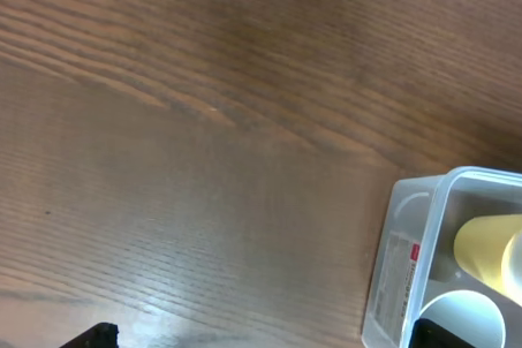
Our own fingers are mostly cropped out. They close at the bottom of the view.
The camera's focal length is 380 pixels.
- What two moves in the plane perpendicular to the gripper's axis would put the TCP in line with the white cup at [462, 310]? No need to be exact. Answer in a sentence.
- Aligning the claw with the white cup at [462, 310] in the tool frame takes 16 cm right and 12 cm down.
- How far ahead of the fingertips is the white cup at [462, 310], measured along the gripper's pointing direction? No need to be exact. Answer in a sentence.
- The gripper's remaining advance to be level with the white cup at [462, 310] is 15 cm.
